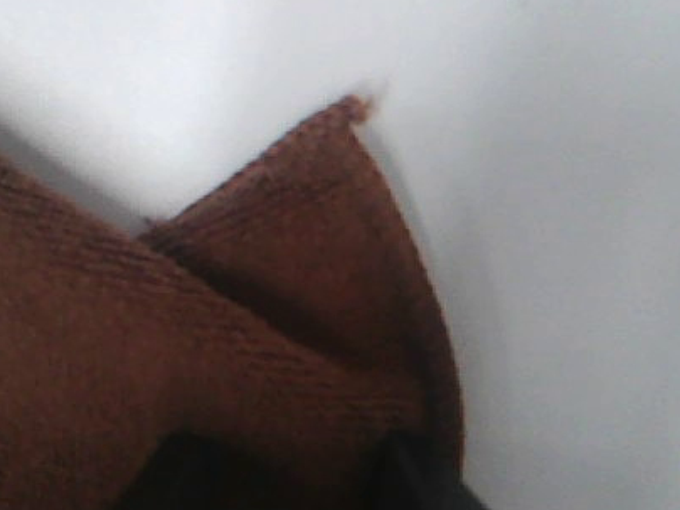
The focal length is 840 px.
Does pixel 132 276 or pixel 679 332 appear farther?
pixel 679 332

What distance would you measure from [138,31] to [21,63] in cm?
1.8

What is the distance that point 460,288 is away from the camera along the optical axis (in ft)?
0.437

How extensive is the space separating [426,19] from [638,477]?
8.0 cm

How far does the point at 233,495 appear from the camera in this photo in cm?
11.9

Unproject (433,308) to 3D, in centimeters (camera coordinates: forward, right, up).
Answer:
(12.4, 1.4, -0.8)

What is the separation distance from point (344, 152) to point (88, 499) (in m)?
0.062

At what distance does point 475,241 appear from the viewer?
0.133 m

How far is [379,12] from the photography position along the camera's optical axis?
0.129 metres

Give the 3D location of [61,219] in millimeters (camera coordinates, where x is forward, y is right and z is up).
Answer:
(113, -38, 5)

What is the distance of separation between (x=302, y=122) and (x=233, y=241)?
0.069 feet

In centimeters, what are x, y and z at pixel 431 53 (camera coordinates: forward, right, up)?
(13.1, 1.4, 3.1)

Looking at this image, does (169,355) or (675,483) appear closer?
(169,355)

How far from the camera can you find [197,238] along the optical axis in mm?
118

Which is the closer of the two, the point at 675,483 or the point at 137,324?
the point at 137,324

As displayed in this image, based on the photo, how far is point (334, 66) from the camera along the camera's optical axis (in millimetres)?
128

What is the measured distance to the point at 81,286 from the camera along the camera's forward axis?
114 mm

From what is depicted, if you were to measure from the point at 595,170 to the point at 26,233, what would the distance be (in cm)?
8.6

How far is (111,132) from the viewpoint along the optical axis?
0.125 meters

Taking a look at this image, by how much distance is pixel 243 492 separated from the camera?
0.392 ft
